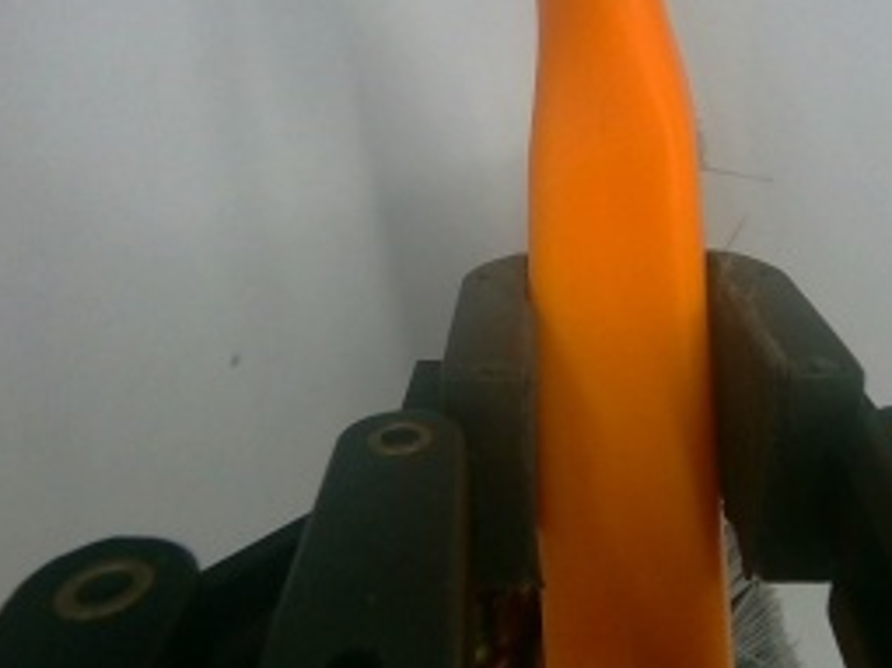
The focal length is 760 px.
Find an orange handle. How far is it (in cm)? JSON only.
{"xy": [638, 641], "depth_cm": 8.6}
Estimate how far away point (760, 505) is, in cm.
7.9
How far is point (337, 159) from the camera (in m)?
0.154
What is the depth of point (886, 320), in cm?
17.6
